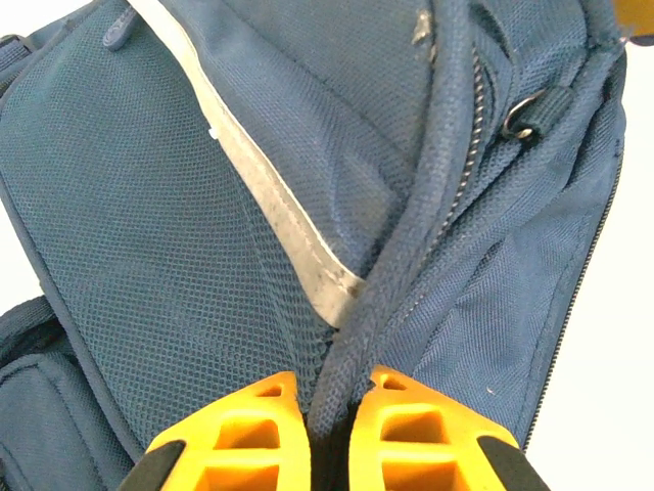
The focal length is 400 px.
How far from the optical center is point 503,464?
5.5cm

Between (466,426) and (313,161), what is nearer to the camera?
(466,426)

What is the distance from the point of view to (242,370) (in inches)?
4.66

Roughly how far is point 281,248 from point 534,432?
0.192 m

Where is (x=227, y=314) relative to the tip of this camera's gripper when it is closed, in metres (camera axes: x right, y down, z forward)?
(-0.032, -0.013, 0.032)

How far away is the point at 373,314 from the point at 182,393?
0.080 m

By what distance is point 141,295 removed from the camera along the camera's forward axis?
0.452ft

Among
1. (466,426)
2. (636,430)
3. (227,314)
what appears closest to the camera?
(466,426)

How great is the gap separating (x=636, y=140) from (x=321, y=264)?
0.300 meters

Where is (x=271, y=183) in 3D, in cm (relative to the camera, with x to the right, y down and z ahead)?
(-1.2, -1.4, 9.4)

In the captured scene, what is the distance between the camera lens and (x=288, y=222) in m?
0.089

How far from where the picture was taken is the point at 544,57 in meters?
0.092

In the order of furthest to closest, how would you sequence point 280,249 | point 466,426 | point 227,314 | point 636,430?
1. point 636,430
2. point 227,314
3. point 280,249
4. point 466,426

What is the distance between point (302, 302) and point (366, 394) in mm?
22

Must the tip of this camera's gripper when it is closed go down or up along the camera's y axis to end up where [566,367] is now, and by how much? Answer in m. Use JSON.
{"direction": "down", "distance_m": 0.032}

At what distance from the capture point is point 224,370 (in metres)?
0.120

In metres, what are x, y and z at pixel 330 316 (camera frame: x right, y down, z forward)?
(0.001, 0.014, 0.079)

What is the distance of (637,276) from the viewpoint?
23.7 cm

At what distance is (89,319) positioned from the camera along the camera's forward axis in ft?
0.459

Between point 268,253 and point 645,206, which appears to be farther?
point 645,206

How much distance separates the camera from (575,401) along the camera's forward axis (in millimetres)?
211

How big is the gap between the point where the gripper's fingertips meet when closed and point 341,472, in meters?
0.022

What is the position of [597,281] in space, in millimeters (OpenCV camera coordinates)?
(163, 22, 237)

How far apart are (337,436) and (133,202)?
0.390 ft

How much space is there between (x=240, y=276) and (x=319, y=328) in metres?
0.053

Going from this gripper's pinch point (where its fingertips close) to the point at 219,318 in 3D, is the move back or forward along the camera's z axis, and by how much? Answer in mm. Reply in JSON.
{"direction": "forward", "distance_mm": 32}

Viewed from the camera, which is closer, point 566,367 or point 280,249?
point 280,249
